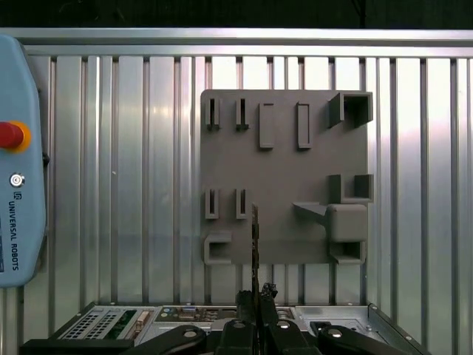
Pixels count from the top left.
how wide would u say the grey holder tray is
Answer:
~0.200 metres.
Estimate depth: the grey holder tray.
Answer:
~0.364 metres.
